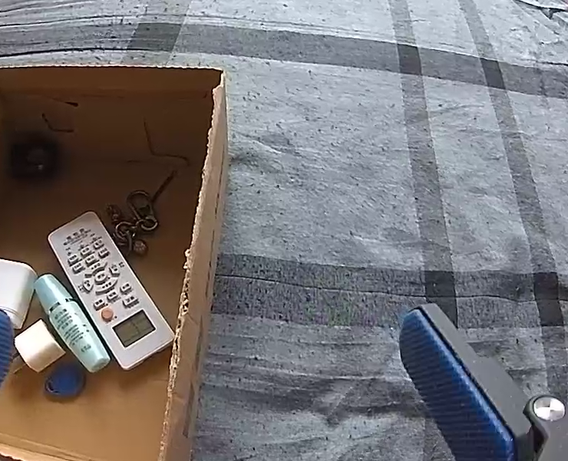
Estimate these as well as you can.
The estimated depth of the surface at 213,460 from the camera is 12 inches.
The estimated depth of the surface at 9,419 from the camera is 12 inches.
The estimated depth of the surface at 292,189 from the camera is 17 inches.
The estimated depth of the surface at 105,41 from the camera is 20 inches.
